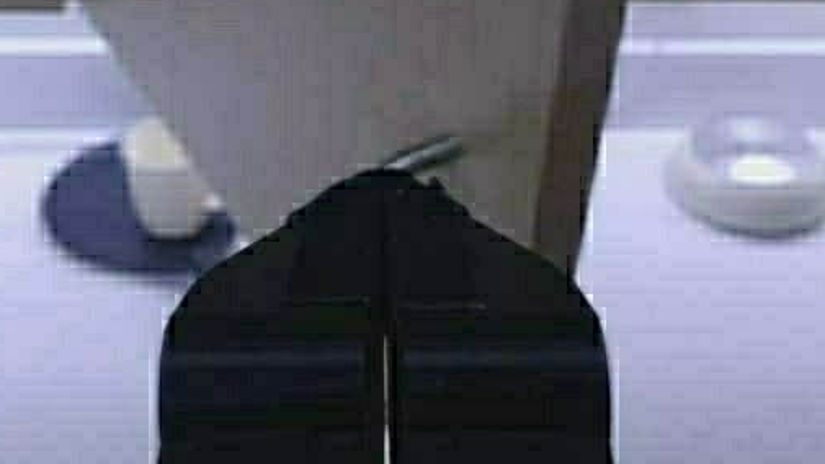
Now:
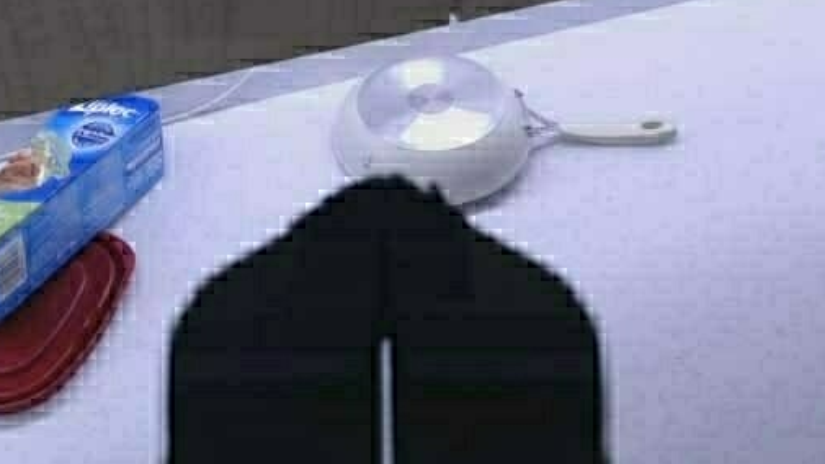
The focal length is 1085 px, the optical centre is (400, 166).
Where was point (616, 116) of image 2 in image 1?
out of view
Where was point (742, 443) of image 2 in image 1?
out of view
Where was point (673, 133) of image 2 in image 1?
out of view
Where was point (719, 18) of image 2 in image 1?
out of view
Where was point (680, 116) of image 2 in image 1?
out of view
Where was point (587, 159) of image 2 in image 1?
out of view
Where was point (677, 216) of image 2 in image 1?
out of view
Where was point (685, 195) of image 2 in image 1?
out of view
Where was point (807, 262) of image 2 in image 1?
out of view
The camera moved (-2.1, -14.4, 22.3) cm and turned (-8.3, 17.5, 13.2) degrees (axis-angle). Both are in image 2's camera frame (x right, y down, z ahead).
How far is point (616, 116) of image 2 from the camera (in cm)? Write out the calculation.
Same point in image 1: out of view, so can't triangulate
Depth by eye ≈ 86.8 cm
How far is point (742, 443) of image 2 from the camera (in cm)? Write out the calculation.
Same point in image 1: out of view, so can't triangulate
Depth by eye ≈ 66.1 cm
